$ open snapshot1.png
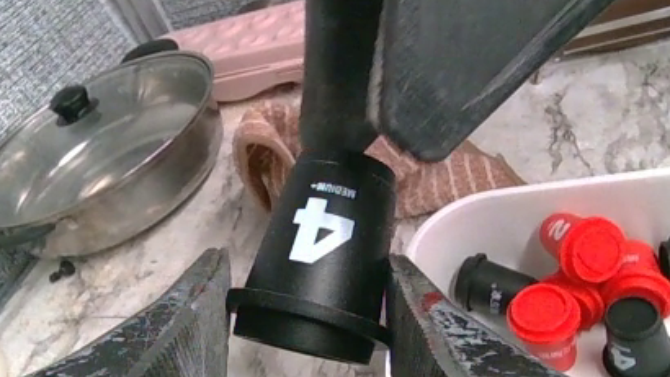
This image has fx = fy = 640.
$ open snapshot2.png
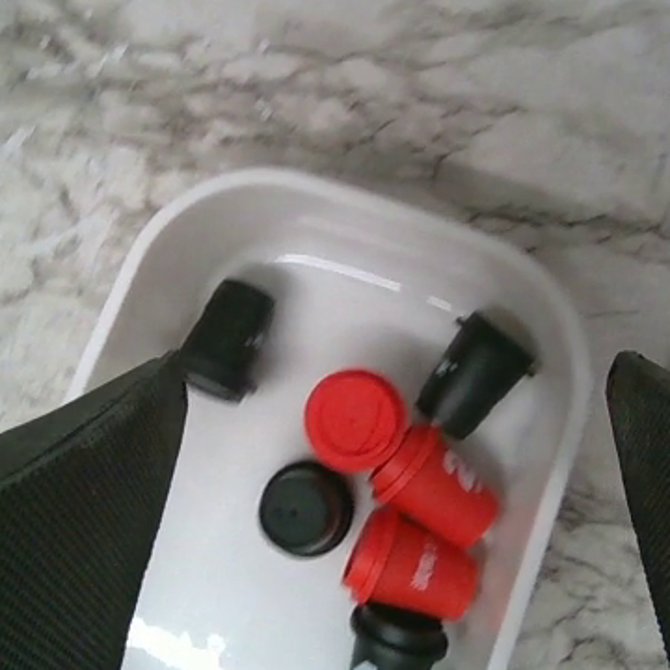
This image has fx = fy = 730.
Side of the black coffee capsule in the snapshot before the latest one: right.
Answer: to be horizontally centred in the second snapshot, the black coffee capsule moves left.
